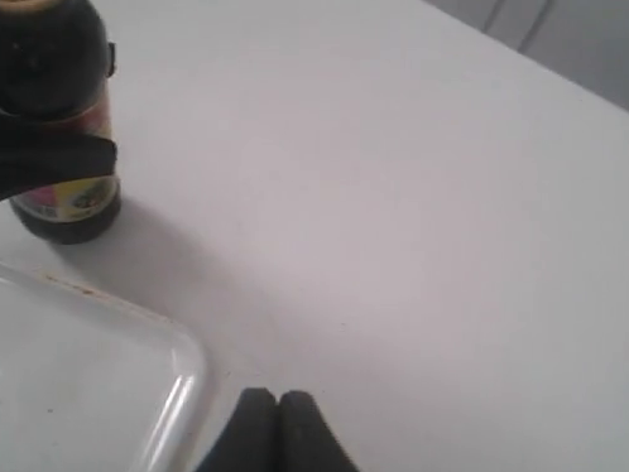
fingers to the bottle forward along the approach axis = 6.8 inches
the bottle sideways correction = left by 3.8 inches
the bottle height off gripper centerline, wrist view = up by 2.6 inches
